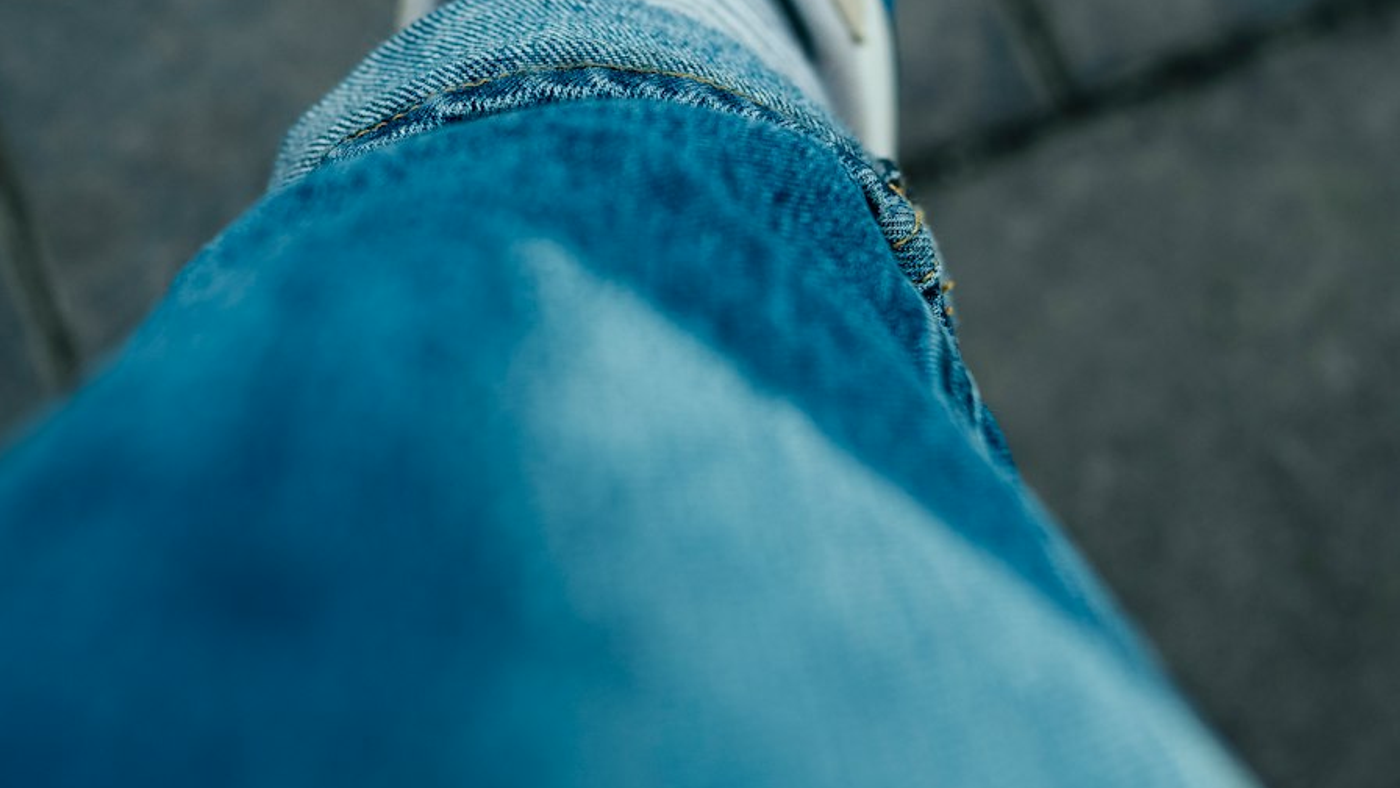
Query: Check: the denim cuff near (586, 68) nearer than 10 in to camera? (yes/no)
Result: no
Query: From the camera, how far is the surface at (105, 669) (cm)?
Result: 33 cm
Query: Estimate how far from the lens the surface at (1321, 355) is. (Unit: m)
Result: 0.69 m
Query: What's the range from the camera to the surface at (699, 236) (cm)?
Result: 41 cm
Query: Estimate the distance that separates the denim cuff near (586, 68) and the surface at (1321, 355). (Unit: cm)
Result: 35 cm
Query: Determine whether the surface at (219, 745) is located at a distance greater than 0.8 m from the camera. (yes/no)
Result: no
